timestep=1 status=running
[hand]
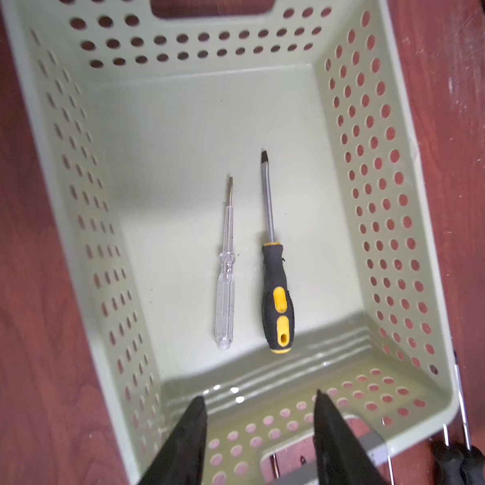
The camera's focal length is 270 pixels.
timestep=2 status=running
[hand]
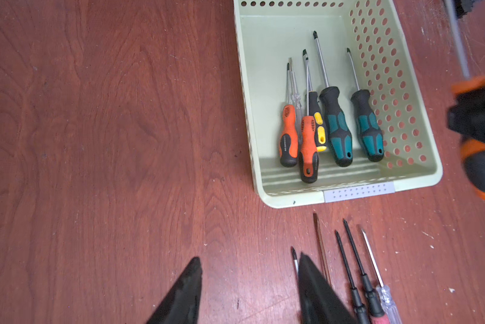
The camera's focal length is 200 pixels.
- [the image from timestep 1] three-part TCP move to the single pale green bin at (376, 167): 0.086 m to the right, 0.044 m up, 0.150 m forward.
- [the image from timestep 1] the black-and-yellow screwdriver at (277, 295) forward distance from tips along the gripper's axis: 0.116 m.
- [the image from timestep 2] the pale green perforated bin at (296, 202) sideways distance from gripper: 0.042 m to the right.
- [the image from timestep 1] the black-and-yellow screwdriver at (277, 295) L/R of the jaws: Right.
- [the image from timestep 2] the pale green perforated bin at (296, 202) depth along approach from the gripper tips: 0.092 m.
